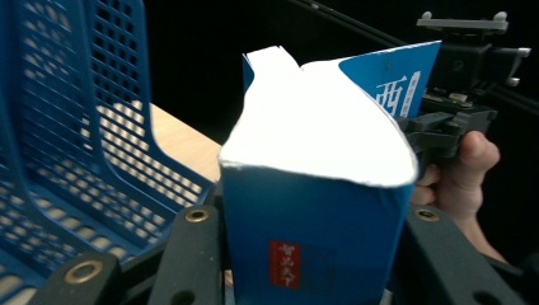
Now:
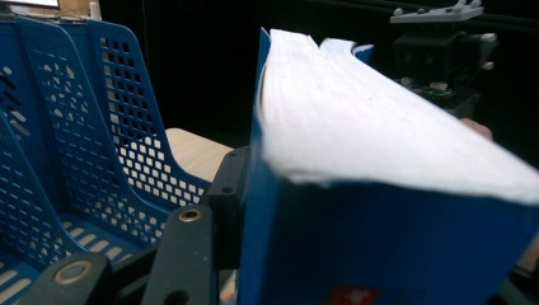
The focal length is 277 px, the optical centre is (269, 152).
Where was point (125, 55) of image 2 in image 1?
[124, 17]
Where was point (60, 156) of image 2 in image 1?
[23, 108]
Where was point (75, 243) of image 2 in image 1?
[39, 209]
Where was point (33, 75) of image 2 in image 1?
[12, 11]
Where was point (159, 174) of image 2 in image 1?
[132, 149]
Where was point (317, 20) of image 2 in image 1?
[306, 29]
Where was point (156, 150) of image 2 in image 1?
[136, 124]
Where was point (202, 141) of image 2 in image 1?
[173, 122]
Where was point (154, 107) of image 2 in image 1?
[144, 79]
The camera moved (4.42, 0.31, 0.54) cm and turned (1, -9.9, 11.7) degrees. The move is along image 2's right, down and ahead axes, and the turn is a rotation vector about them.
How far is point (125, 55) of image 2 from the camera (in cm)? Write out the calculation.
In image 1: (124, 17)
Lens distortion: small
Without the rotation = (124, 17) rotated by (-1, 9.9, -11.7) degrees = (160, 58)
Shift in x = 160 - 125 = 35 px
Pixels from centre = 160 - 269 = -109 px
Depth = (focal length * move right - pixels from centre * move ahead) / shift = (277 * 4.42 - (-109) * 0.54) / 35 = (1224.34 - (-58.86)) / 35 = 1283.2 / 35 = 36.7 cm
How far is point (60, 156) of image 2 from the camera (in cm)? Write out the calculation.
In image 1: (23, 108)
Lens distortion: small
Without the rotation = (23, 108) rotated by (-1, 9.9, -11.7) degrees = (95, 158)
Shift in x = 95 - 60 = 35 px
Pixels from centre = 95 - 269 = -174 px
Depth = (focal length * move right - pixels from centre * move ahead) / shift = (277 * 4.42 - (-174) * 0.54) / 35 = (1224.34 - (-93.96)) / 35 = 1318.3 / 35 = 37.7 cm
